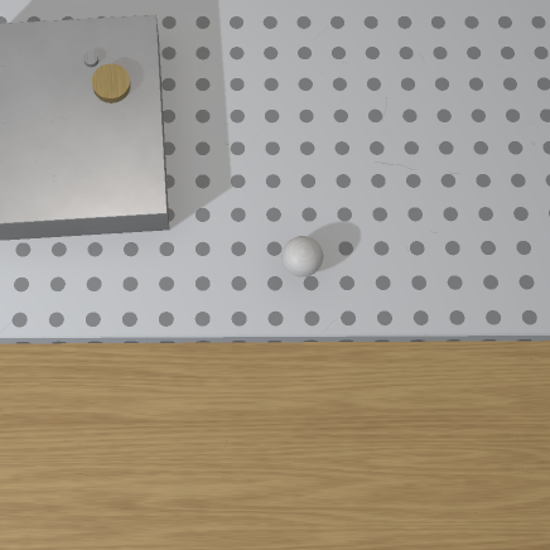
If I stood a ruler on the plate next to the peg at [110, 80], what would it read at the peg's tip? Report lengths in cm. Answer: 1.1 cm
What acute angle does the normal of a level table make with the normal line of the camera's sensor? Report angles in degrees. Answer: 15°
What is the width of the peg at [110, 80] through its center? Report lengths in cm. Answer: 3.7 cm
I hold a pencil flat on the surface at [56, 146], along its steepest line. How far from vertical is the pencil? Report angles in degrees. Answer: 90°
